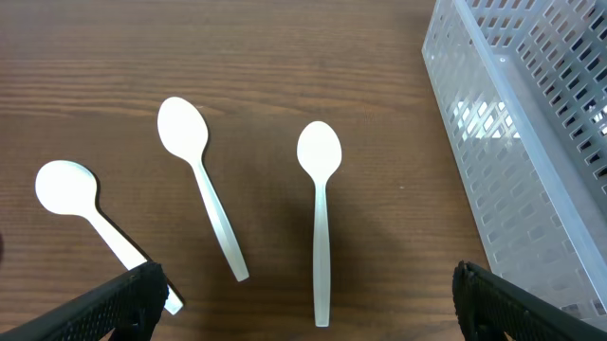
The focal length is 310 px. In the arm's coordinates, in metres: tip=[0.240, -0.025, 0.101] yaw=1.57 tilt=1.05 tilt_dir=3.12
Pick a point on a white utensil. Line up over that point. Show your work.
White utensil: pixel (182, 127)
Going straight down, the gripper lands at: (294, 328)
Gap right in the picture ≈ -0.100 m
Gap up in the picture ≈ 0.152 m
Picture right, in the arm's axes = (cos(yaw), sin(yaw)) = (cos(1.57), sin(1.57)) = (0.001, 1.000)
Picture up, in the arm's axes = (-sin(yaw), cos(yaw)) = (-1.000, 0.001)
Move = gap right × picture right + gap up × picture up = -0.100 × (0.001, 1.000) + 0.152 × (-1.000, 0.001) = (-0.152, -0.100) m
Target = tip + move = (0.240, -0.025) + (-0.152, -0.100) = (0.088, -0.125) m
Distance to move = √((-0.152)² + (-0.100)²) = 0.182 m
Lined up before the move (within 0.02 m)? 0.182 ≥ 0.02, so no
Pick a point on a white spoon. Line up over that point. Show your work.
White spoon: pixel (66, 183)
Going straight down, the gripper lands at: (294, 328)
Gap right in the picture ≈ -0.178 m
Gap up in the picture ≈ 0.096 m
Picture right, in the arm's axes = (cos(yaw), sin(yaw)) = (cos(1.57), sin(1.57)) = (0.001, 1.000)
Picture up, in the arm's axes = (-sin(yaw), cos(yaw)) = (-1.000, 0.001)
Move = gap right × picture right + gap up × picture up = -0.178 × (0.001, 1.000) + 0.096 × (-1.000, 0.001) = (-0.096, -0.178) m
Target = tip + move = (0.240, -0.025) + (-0.096, -0.178) = (0.144, -0.203) m
Distance to move = √((-0.096)² + (-0.178)²) = 0.202 m
Lined up before the move (within 0.02 m)? 0.202 ≥ 0.02, so no
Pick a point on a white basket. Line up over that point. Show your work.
White basket: pixel (515, 51)
Going straight down, the gripper lands at: (294, 328)
Gap right in the picture ≈ 0.236 m
Gap up in the picture ≈ 0.275 m
Picture right, in the arm's axes = (cos(yaw), sin(yaw)) = (cos(1.57), sin(1.57)) = (0.001, 1.000)
Picture up, in the arm's axes = (-sin(yaw), cos(yaw)) = (-1.000, 0.001)
Move = gap right × picture right + gap up × picture up = 0.236 × (0.001, 1.000) + 0.275 × (-1.000, 0.001) = (-0.275, 0.236) m
Target = tip + move = (0.240, -0.025) + (-0.275, 0.236) = (-0.035, 0.211) m
Distance to move = √((-0.275)² + 0.236²) = 0.362 m
Lined up before the move (within 0.02 m)? 0.362 ≥ 0.02, so no
